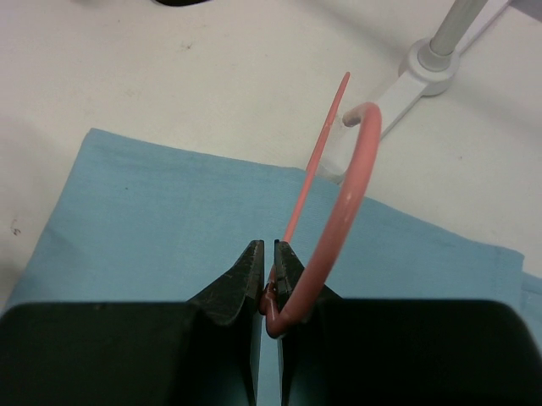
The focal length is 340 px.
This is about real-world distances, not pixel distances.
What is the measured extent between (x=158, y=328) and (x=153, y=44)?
16.90 inches

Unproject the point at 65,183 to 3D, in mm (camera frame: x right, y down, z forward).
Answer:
(-215, -20, 351)

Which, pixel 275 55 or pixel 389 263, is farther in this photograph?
pixel 275 55

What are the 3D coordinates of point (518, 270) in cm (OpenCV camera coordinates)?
(24.8, 6.8, 32.6)

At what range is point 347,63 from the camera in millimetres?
387

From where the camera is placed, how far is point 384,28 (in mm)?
400

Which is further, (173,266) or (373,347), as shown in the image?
(173,266)

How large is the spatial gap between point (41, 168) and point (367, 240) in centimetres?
35.2

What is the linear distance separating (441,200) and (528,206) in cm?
9.2

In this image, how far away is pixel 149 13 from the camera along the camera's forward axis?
1.331 ft

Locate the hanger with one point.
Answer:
[343, 212]

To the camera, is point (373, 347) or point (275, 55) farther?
point (275, 55)

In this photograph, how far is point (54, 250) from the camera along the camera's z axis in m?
0.33

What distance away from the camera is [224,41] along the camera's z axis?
0.40 meters

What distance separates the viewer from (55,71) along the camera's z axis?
1.266 feet

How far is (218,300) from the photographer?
0.263ft

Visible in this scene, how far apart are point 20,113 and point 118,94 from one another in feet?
0.37

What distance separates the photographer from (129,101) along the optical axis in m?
0.38
